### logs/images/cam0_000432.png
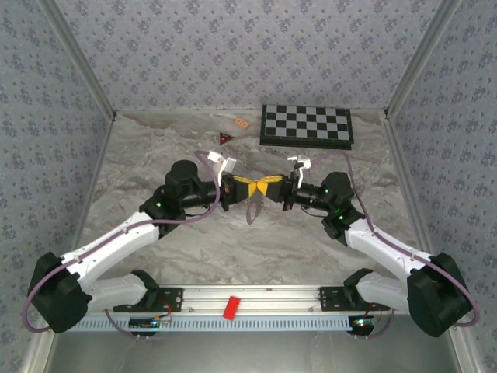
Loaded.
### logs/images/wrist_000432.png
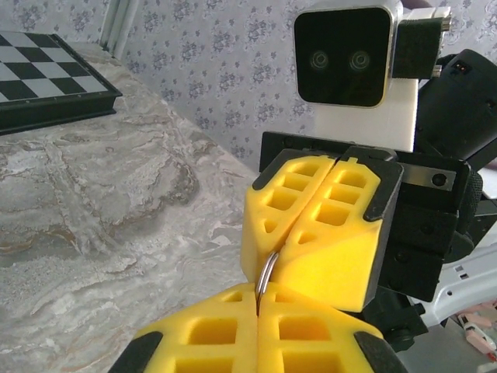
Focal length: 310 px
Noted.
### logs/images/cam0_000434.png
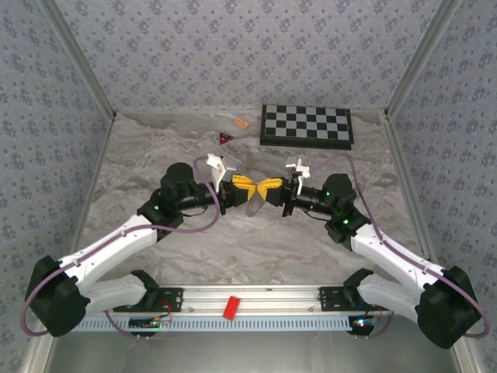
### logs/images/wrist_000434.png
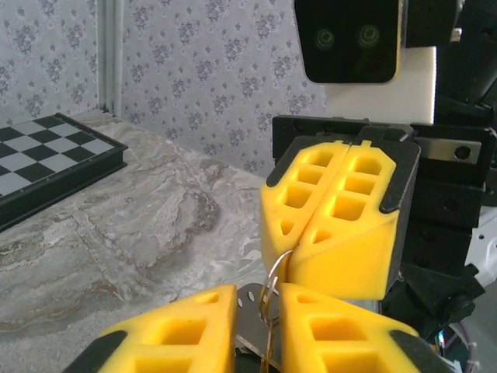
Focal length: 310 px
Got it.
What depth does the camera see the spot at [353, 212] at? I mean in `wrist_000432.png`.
Depth: 4.1in.
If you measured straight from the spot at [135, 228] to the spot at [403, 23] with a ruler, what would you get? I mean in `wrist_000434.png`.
Somewhere around 17.8in.
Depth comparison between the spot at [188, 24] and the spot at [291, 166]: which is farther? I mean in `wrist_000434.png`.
The spot at [188, 24] sits farther back.
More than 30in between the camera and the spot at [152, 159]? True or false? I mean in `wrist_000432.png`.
false
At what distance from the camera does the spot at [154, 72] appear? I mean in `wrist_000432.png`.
It's about 30.2in away.
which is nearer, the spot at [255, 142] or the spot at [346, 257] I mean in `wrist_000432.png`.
The spot at [346, 257] is closest.
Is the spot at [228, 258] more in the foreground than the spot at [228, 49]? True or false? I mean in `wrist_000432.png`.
true
